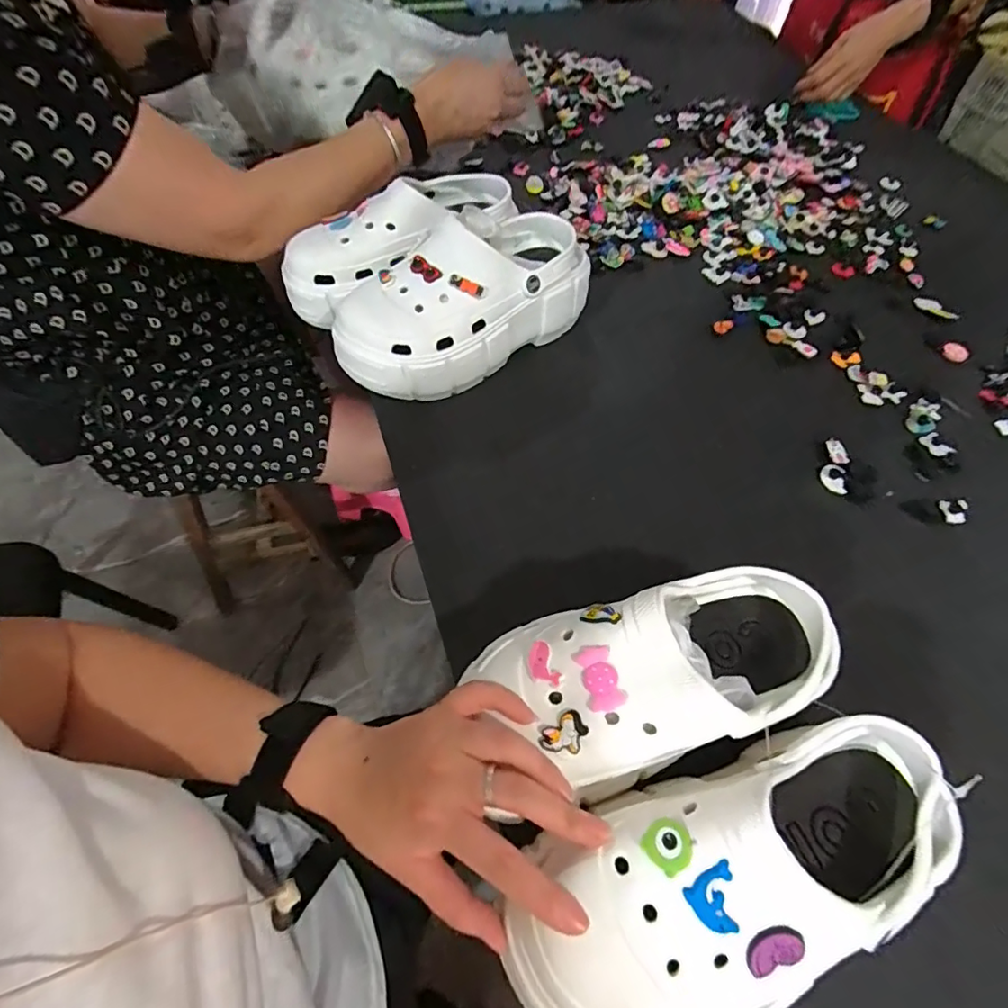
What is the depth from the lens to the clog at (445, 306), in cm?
52.0
